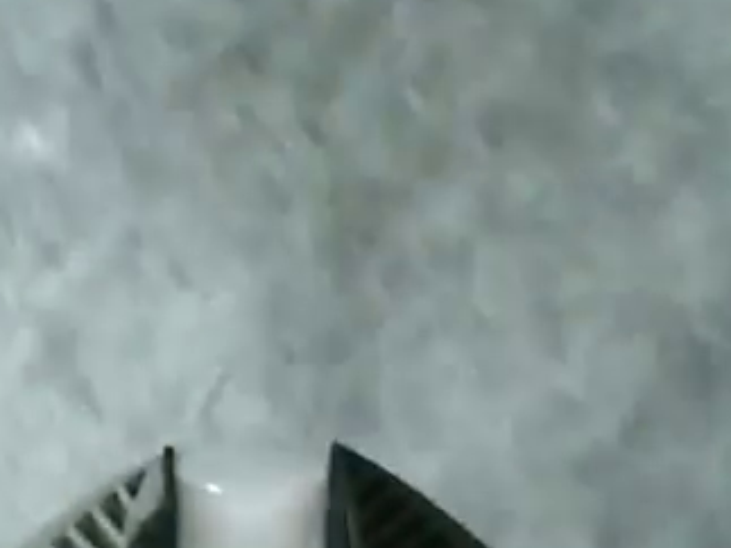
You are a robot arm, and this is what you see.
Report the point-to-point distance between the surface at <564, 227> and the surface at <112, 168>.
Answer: Around 7.1 centimeters
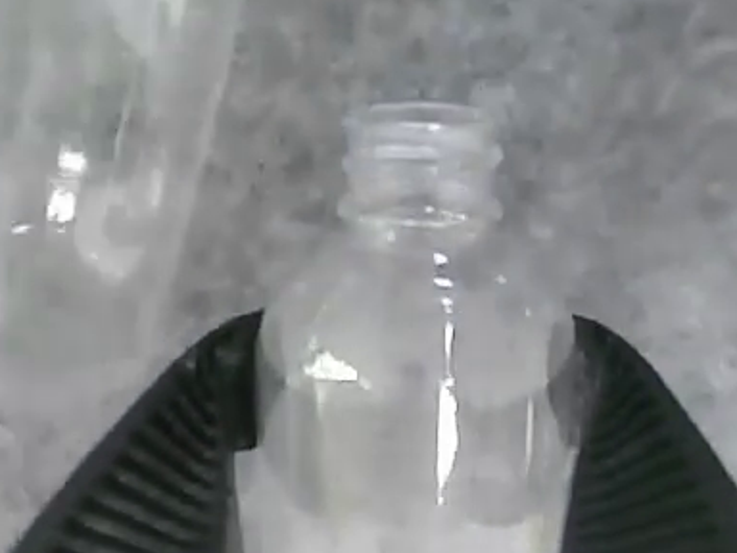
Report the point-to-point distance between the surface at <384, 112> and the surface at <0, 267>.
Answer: Around 6.7 centimeters
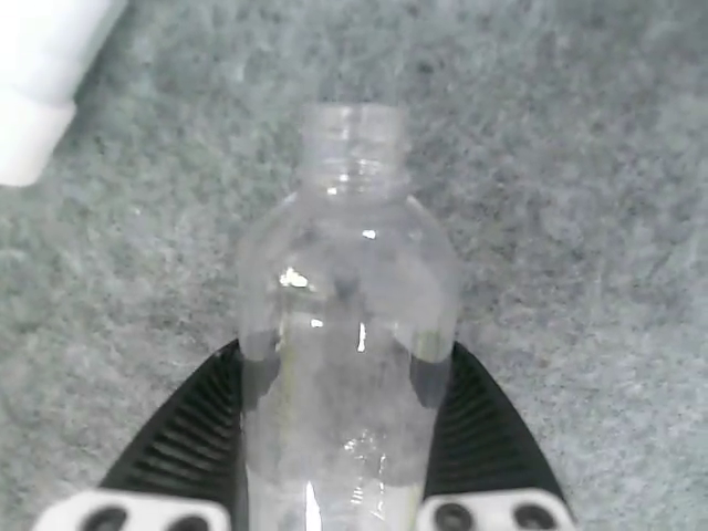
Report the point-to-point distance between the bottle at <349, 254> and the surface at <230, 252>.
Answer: Around 3.0 centimeters
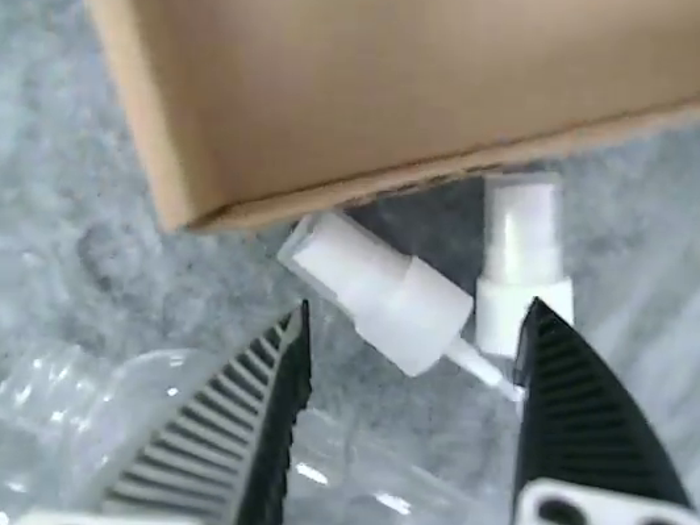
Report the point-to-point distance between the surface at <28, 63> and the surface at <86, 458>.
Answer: Around 9.2 centimeters
